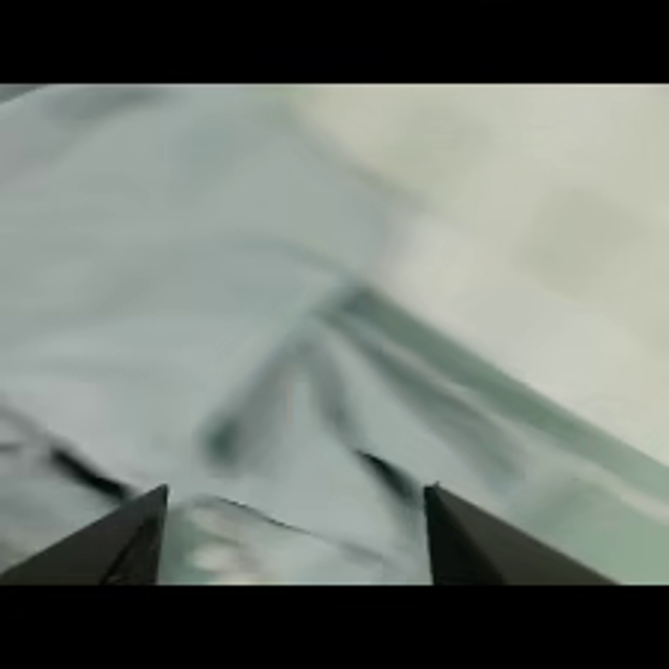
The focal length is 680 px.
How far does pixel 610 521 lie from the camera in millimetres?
313

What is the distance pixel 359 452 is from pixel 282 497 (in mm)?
53

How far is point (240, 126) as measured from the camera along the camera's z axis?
339 millimetres

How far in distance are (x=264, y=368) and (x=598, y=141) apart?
186mm

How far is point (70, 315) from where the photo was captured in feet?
1.315

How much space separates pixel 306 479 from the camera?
0.367 m

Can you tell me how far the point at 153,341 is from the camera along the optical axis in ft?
1.259

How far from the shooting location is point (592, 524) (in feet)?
1.039

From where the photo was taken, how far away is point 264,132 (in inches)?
13.19

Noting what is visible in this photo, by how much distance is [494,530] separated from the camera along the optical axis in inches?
6.30

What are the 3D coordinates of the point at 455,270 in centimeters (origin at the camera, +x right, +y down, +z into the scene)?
(7.6, -4.7, 31.5)

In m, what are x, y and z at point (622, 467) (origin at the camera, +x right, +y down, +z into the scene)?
(0.148, 0.043, 0.306)

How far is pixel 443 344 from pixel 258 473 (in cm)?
12.5

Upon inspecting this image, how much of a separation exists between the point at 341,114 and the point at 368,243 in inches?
2.38

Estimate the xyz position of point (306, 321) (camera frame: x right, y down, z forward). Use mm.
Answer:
(8, -26, 348)

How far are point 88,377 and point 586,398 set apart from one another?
0.271 metres

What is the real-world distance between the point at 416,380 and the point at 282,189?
115mm

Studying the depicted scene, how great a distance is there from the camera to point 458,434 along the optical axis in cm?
33.0
